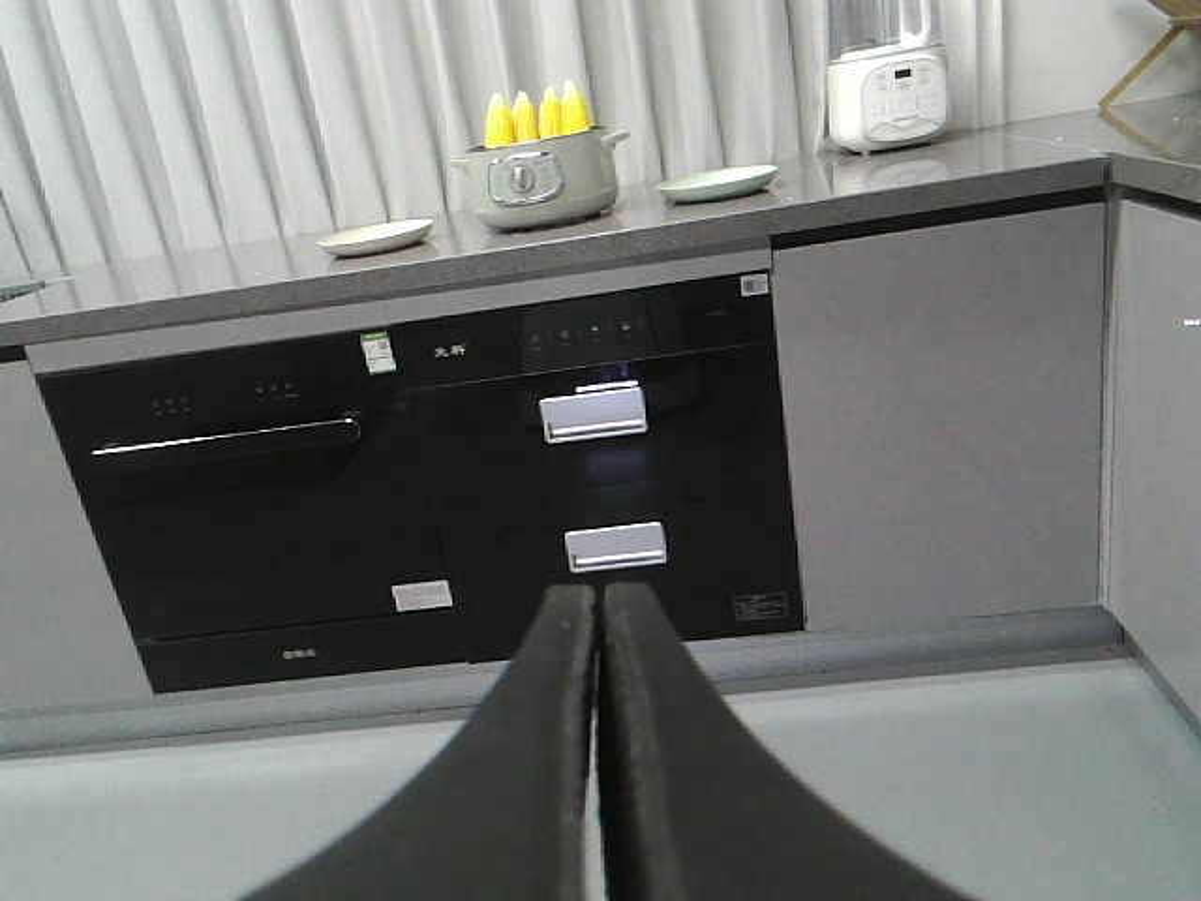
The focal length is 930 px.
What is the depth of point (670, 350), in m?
1.41
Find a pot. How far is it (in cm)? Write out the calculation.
Position in the image: (552, 179)
Opposite edges: (470, 194), (614, 167)
Apparent size = √((614 − 470)² + (194 − 167)²) = 147 px
Physical size ≈ 23.6 cm
Depth = focal length × physical size / apparent size = 930 × 23.6 / 147 = 149.3 cm
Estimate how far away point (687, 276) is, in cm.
137.0
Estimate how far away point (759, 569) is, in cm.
154.0
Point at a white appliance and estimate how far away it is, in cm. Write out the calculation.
Position in the image: (886, 74)
Opposite edges: (828, 76), (946, 76)
Apparent size = 946 − 828 = 118 px
Physical size ≈ 20.4 cm
Depth = focal length × physical size / apparent size = 930 × 20.4 / 118 = 160.8 cm
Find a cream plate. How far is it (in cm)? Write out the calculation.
Position in the image: (364, 235)
Opposite edges: (322, 248), (431, 228)
Apparent size = √((431 − 322)² + (248 − 228)²) = 111 px
Physical size ≈ 17.9 cm
Depth = focal length × physical size / apparent size = 930 × 17.9 / 111 = 150.0 cm
